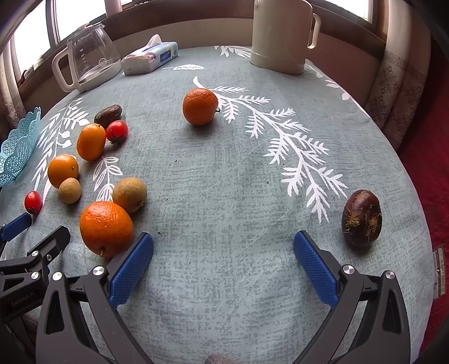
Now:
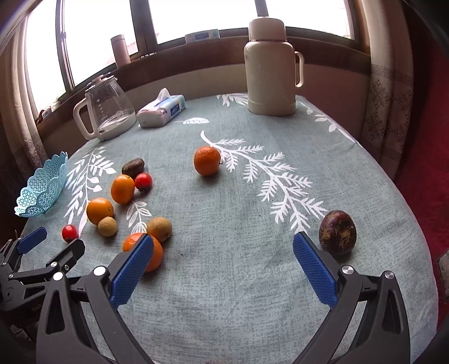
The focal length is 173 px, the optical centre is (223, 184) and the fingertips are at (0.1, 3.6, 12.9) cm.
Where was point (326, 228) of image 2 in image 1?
[355, 212]
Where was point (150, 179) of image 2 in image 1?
[126, 129]
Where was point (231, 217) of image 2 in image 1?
[228, 181]
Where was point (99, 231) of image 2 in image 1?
[60, 196]
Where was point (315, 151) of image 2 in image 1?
[329, 115]
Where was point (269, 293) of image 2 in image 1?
[279, 292]
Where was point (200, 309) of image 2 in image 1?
[186, 314]
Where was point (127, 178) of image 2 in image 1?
[97, 127]
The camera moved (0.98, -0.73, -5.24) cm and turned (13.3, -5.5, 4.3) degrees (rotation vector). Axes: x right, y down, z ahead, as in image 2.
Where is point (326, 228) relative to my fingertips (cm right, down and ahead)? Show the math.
Same point in image 1: (355, 212)
Lens distortion: too large to triangulate
Depth by eye ~ 12.8 cm
Right of the camera ~ 9.1 cm
Down from the camera ~ 3.8 cm
Offset = (right, down, depth) - fingertips = (9.1, 3.8, 12.8) - (0.1, 3.6, 12.9) = (9.0, 0.2, -0.1) cm
Is that point where the fingertips would close? no
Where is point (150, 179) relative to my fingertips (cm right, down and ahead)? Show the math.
Same point in image 1: (126, 129)
Lens distortion: too large to triangulate
Depth by eye ~ 23.4 cm
Right of the camera ~ -10.4 cm
Down from the camera ~ -0.8 cm
Offset = (right, down, depth) - fingertips = (-10.4, -0.8, 23.4) - (0.1, 3.6, 12.9) = (-10.5, -4.4, 10.5) cm
Is that point where the fingertips would close? no
